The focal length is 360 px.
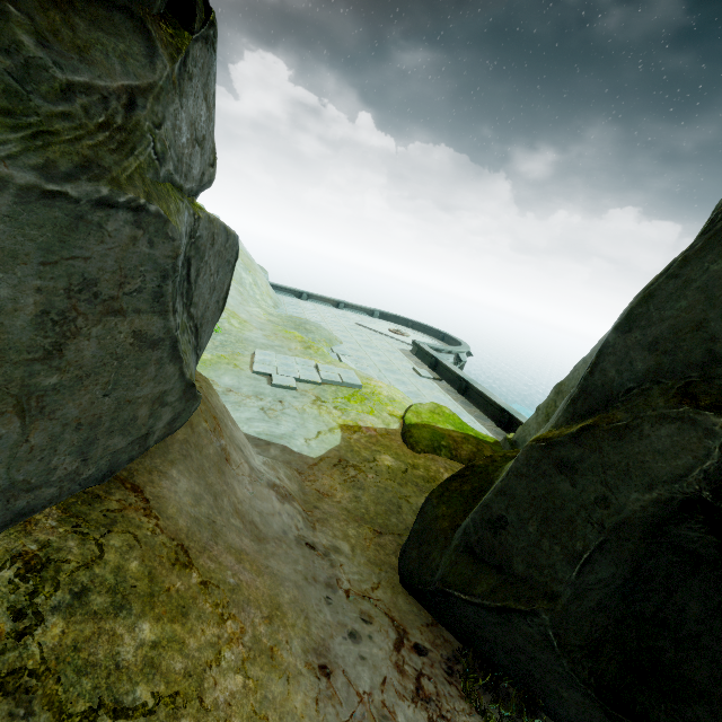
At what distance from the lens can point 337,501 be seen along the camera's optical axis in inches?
279

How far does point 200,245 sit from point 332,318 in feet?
86.7

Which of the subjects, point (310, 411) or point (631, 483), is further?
point (310, 411)

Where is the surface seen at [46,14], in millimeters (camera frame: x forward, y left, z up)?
(1619, 1409, 1556)

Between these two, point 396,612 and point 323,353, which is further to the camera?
point 323,353

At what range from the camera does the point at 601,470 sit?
379cm

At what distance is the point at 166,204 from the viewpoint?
2.15m

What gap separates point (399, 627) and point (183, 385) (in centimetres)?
417

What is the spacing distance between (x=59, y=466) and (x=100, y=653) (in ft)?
3.88

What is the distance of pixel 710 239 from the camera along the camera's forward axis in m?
3.71

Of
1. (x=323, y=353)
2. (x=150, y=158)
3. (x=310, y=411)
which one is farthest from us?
(x=323, y=353)

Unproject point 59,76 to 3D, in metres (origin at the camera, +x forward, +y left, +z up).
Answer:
(1.65, 1.38, 1.30)

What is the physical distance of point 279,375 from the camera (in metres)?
12.3

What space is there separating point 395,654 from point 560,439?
317 centimetres

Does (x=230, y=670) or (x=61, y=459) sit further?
(x=230, y=670)

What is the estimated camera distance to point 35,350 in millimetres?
1893

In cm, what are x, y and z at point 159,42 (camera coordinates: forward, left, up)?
(206, 115, 182)

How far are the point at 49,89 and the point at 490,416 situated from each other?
1716 cm

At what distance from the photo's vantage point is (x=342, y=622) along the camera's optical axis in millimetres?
4273

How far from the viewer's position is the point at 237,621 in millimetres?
3197

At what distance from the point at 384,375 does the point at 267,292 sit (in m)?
13.4

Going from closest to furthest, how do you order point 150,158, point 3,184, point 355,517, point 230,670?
point 3,184, point 150,158, point 230,670, point 355,517

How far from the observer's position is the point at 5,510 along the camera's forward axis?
2.15 m
